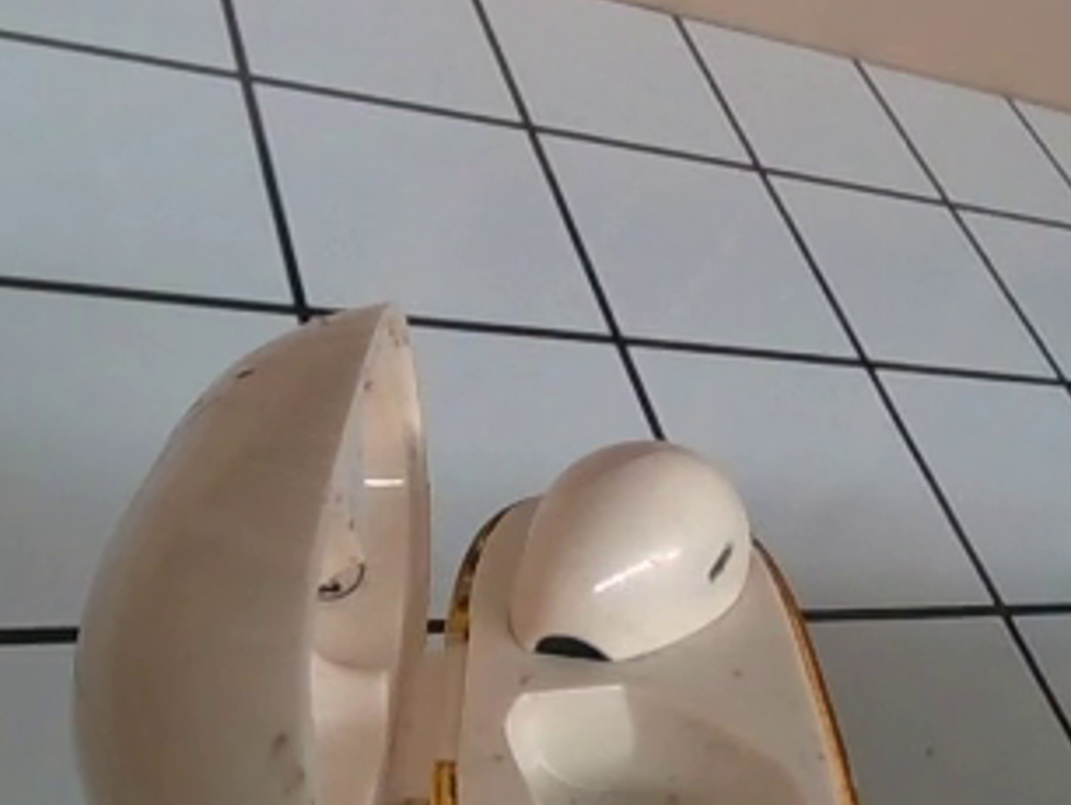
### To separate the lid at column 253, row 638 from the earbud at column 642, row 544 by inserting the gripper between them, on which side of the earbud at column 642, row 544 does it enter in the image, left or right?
Left

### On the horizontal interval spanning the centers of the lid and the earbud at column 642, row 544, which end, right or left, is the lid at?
Left

